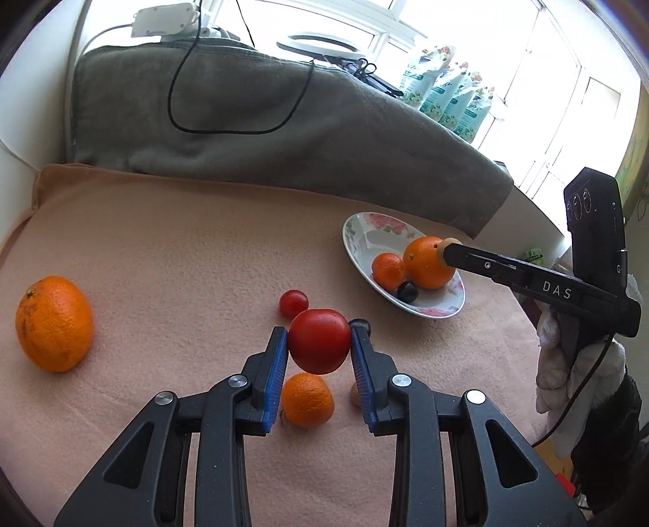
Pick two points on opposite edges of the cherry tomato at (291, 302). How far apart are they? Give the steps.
Actual size ≈ 2.5 cm
Endpoints: (280, 311), (304, 294)
Size in the image = √((304 - 280)² + (311 - 294)²) = 29 px
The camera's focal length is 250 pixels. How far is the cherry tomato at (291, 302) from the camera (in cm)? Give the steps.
Distance from the camera = focal length · actual size / size in the image = 250 · 2.5 / 29 = 21.6 cm
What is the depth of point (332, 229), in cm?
32.6
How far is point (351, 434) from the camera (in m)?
0.149
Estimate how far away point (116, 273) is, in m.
0.169
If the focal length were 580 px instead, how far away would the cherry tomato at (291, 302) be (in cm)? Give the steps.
Distance from the camera = focal length · actual size / size in the image = 580 · 2.5 / 29 = 50.0 cm
